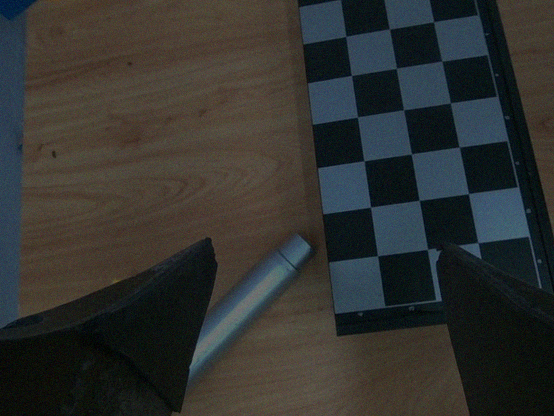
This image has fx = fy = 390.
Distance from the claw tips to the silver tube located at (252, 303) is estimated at 16 centimetres.
